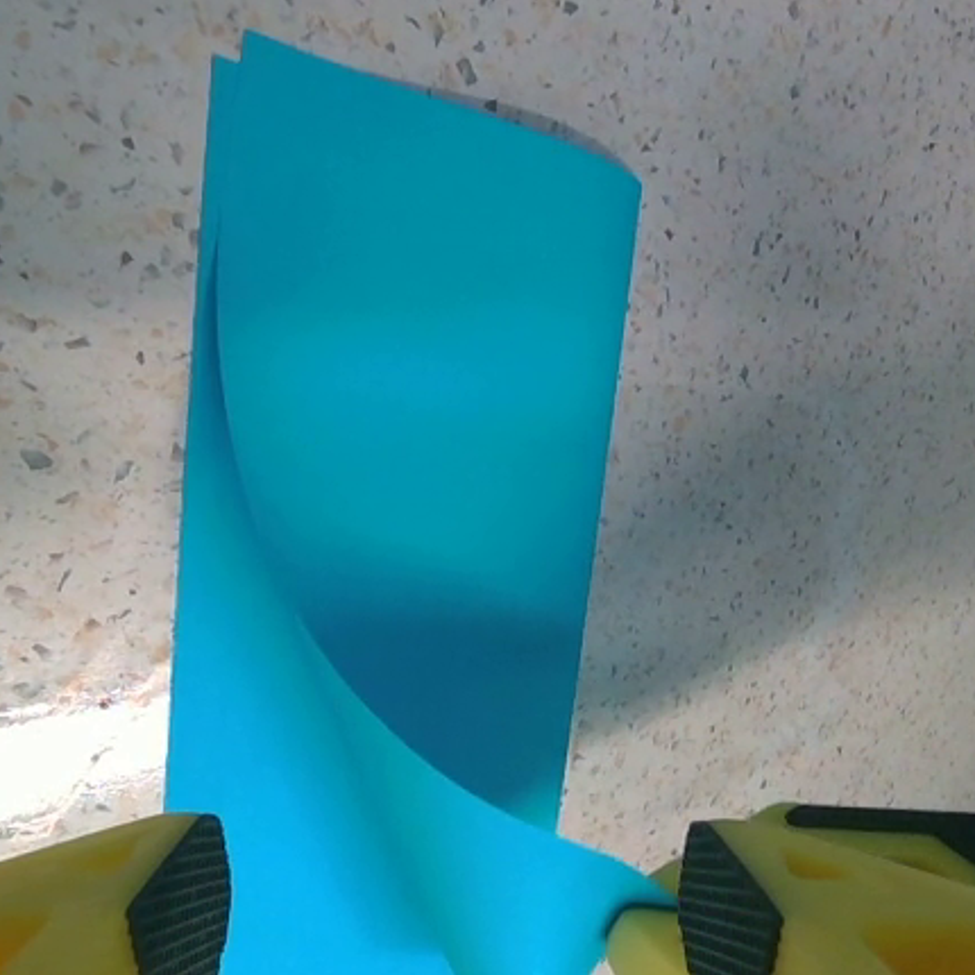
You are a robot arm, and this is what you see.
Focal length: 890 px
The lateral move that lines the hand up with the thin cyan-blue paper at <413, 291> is 0.3 inches to the left.
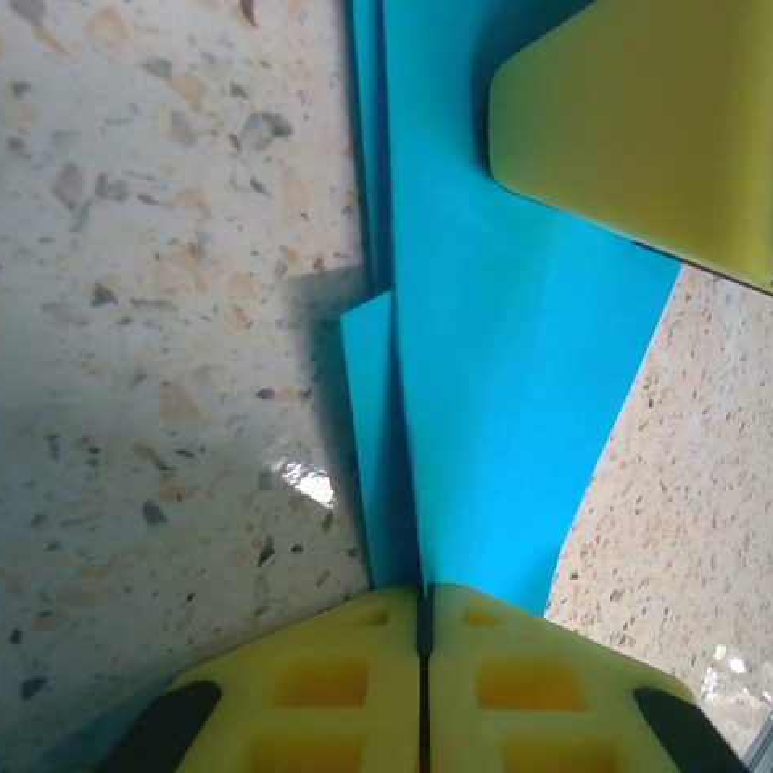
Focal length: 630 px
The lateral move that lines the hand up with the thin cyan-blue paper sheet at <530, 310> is 0.7 inches to the right.
